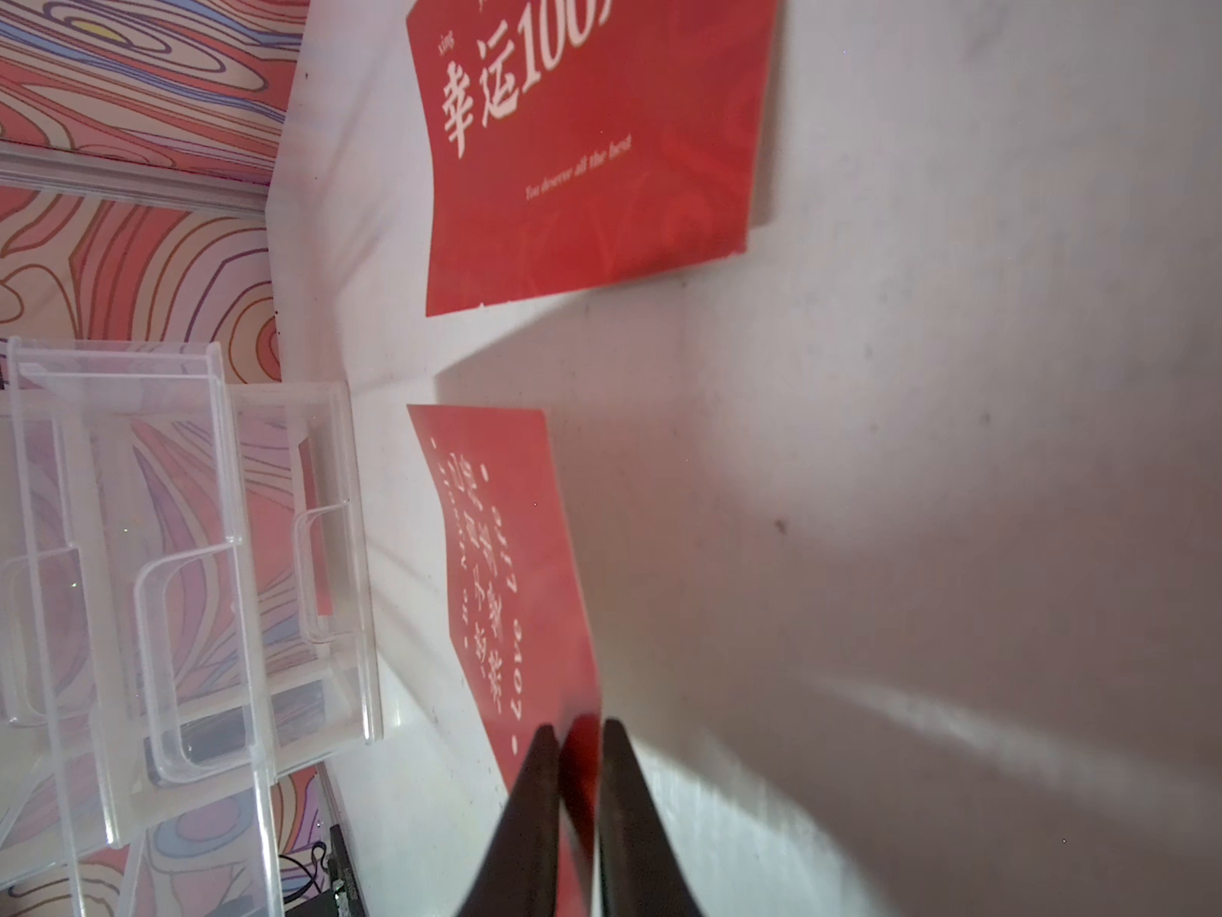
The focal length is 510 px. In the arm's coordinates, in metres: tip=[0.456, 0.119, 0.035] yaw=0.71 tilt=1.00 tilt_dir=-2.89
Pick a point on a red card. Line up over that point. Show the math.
Red card: pixel (593, 106)
Spot straight below the gripper: (673, 710)
Offset right in the picture ≈ -0.020 m
Offset up in the picture ≈ 0.120 m
Picture right, in the arm's axes = (cos(yaw), sin(yaw)) = (cos(0.71), sin(0.71)) = (0.758, 0.652)
Picture up, in the arm's axes = (-sin(yaw), cos(yaw)) = (-0.652, 0.758)
Move = offset right × picture right + offset up × picture up = -0.020 × (0.758, 0.652) + 0.120 × (-0.652, 0.758) = (-0.093, 0.078) m
Target = tip + move = (0.456, 0.119) + (-0.093, 0.078) = (0.363, 0.197) m
Distance to move = √((-0.093)² + 0.078²) = 0.121 m
Lined up before moving (within 0.02 m)? 0.121 ≥ 0.02, so no
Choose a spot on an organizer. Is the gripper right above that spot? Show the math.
Organizer: pixel (125, 657)
Spot straight below the gripper: (673, 710)
Offset right in the picture ≈ -0.282 m
Offset up in the picture ≈ -0.065 m, after correcting for the viewing angle (in raw pixels, the point is above the landing spot)
Picture right, in the arm's axes = (cos(yaw), sin(yaw)) = (cos(0.71), sin(0.71)) = (0.758, 0.652)
Picture up, in the arm's axes = (-sin(yaw), cos(yaw)) = (-0.652, 0.758)
Move = offset right × picture right + offset up × picture up = -0.282 × (0.758, 0.652) + (-0.065) × (-0.652, 0.758) = (-0.171, -0.233) m
Target = tip + move = (0.456, 0.119) + (-0.171, -0.233) = (0.285, -0.114) m
Distance to move = √((-0.171)² + (-0.233)²) = 0.289 m
Lined up (within 0.02 m)? 0.289 ≥ 0.02, so no
